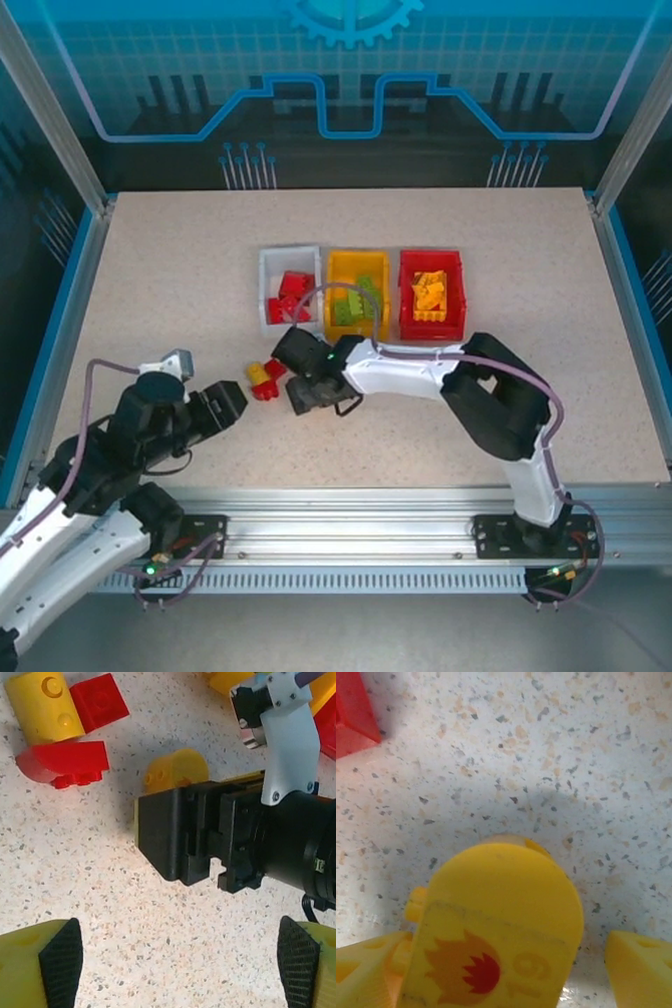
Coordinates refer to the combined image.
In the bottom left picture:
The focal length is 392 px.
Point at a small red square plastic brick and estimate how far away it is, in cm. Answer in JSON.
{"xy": [100, 702], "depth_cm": 26.4}
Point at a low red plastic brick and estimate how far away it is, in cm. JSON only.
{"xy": [65, 762], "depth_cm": 23.1}
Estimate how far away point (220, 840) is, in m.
0.22
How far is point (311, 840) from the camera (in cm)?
20.7
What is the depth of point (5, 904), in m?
0.23
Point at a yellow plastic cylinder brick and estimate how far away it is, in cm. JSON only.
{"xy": [44, 704], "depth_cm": 23.2}
